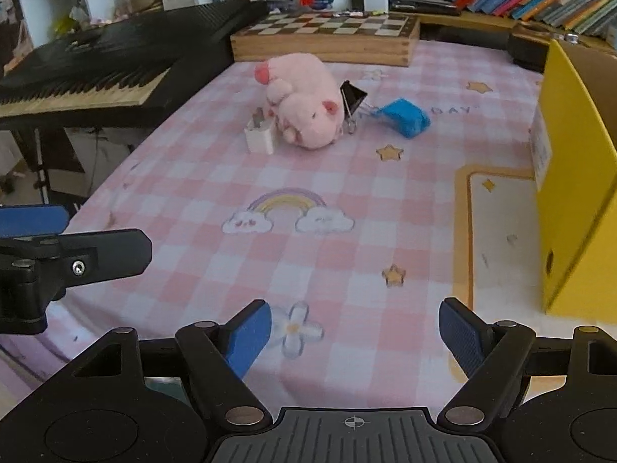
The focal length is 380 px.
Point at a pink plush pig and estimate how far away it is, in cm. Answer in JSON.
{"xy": [303, 93], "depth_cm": 33.0}
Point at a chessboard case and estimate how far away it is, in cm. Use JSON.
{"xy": [386, 39], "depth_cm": 47.9}
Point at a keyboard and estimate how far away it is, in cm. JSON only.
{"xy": [129, 73], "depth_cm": 53.8}
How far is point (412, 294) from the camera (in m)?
0.237
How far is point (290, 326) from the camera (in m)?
0.224
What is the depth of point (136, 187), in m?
0.330
